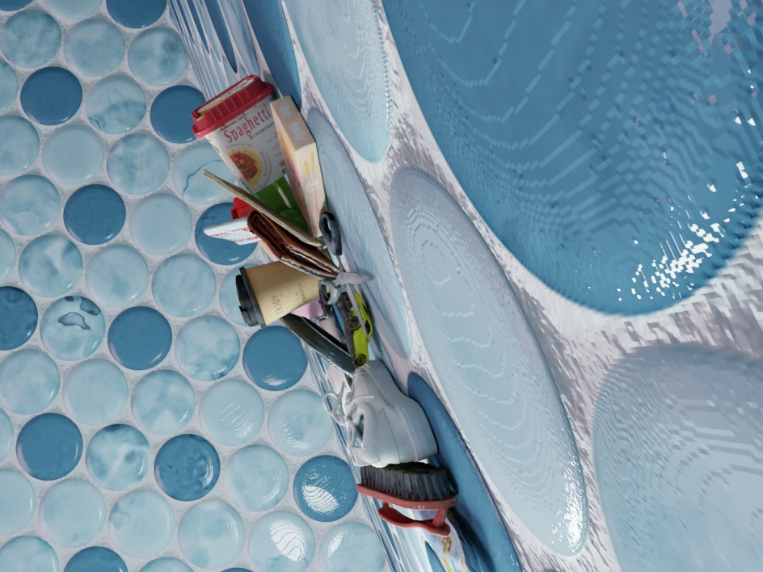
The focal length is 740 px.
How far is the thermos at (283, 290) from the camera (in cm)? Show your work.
Opposite edges: (235, 279), (321, 279)
True size parallel to the image plane ≈ 12.2 cm
Size in the image = 321 - 235 = 86 px
Depth = focal length * true size / size in the image = 740 * 12.2 / 86 = 105.0 cm
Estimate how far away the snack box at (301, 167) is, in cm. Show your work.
Opposite edges: (285, 96), (320, 239)
True size parallel to the image plane ≈ 17.1 cm
Size in the image = sqrt((320 - 285)^2 + (239 - 96)^2) = 147 px
Depth = focal length * true size / size in the image = 740 * 17.1 / 147 = 86.1 cm
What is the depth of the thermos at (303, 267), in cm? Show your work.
Opposite edges: (295, 245), (324, 354)
True size parallel to the image plane ≈ 19.2 cm
Size in the image = sqrt((324 - 295)^2 + (354 - 245)^2) = 113 px
Depth = focal length * true size / size in the image = 740 * 19.2 / 113 = 125.7 cm
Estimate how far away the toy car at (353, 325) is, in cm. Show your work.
Opposite edges: (345, 292), (362, 365)
True size parallel to the image plane ≈ 8.9 cm
Size in the image = sqrt((362 - 345)^2 + (365 - 292)^2) = 75 px
Depth = focal length * true size / size in the image = 740 * 8.9 / 75 = 87.8 cm
